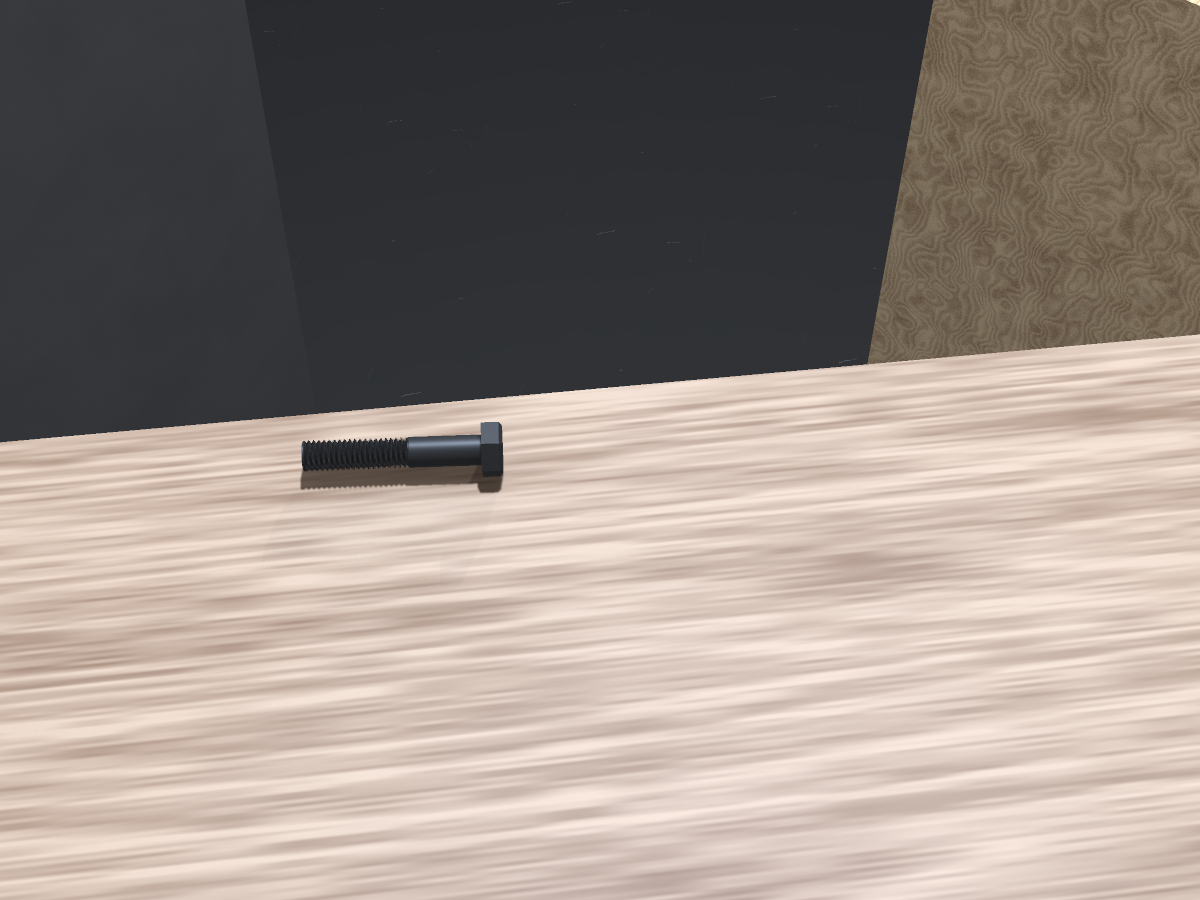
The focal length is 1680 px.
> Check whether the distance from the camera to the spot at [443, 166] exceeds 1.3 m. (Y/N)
Y.
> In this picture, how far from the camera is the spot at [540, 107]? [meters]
2.505 m.
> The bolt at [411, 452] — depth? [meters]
0.259 m.
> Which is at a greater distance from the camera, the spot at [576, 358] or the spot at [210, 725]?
The spot at [576, 358].
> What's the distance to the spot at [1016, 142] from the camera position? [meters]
0.839 m.
